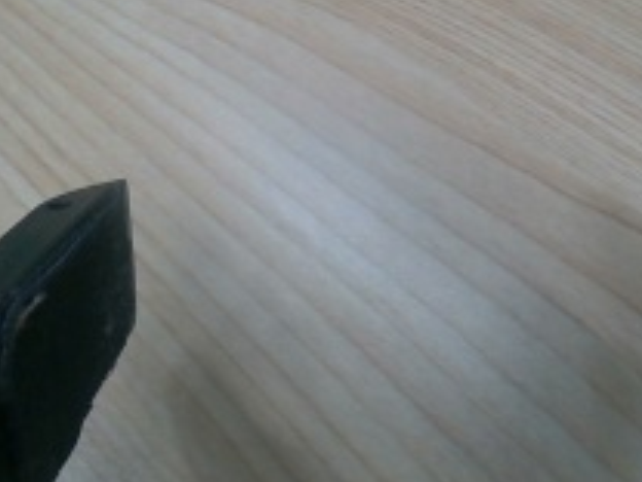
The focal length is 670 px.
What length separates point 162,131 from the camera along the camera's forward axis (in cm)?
13.7

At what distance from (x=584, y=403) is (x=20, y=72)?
132 millimetres

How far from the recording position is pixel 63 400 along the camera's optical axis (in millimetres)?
71

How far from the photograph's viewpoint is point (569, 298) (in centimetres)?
11.6

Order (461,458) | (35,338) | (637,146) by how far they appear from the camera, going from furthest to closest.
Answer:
(637,146), (461,458), (35,338)

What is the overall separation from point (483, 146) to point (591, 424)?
0.179ft

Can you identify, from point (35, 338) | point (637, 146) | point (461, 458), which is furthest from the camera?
point (637, 146)

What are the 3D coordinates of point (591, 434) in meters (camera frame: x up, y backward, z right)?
(-0.029, -0.105, 0.041)

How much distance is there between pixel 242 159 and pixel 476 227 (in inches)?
1.86

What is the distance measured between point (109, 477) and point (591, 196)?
0.315 ft

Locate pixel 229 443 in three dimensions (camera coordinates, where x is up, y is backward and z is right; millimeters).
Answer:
(-31, -107, -14)

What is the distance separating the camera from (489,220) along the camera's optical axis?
0.12 metres

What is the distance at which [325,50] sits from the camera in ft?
0.48

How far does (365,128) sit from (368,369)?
50 millimetres

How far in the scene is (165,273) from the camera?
0.12m

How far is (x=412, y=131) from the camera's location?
0.13m

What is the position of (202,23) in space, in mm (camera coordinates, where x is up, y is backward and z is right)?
(50, -152, -27)

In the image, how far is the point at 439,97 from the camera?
138 millimetres

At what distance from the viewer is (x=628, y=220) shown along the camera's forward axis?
0.12 meters

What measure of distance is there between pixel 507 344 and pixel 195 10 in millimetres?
102

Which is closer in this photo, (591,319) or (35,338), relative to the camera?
(35,338)

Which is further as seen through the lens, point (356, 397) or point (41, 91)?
point (41, 91)

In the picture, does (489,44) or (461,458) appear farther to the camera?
(489,44)
